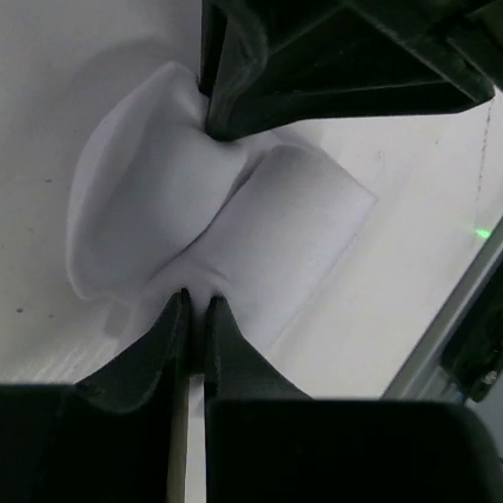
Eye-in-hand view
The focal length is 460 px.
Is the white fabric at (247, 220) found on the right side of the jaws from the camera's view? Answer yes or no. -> yes
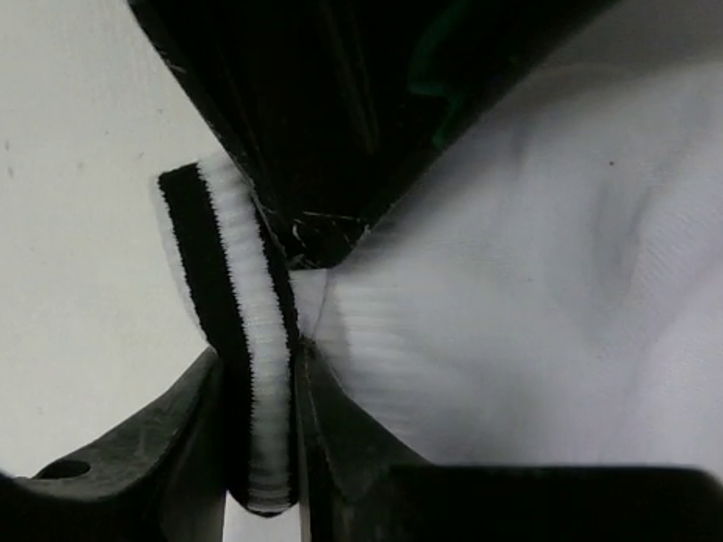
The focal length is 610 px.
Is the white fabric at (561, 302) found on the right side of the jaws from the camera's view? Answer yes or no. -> yes
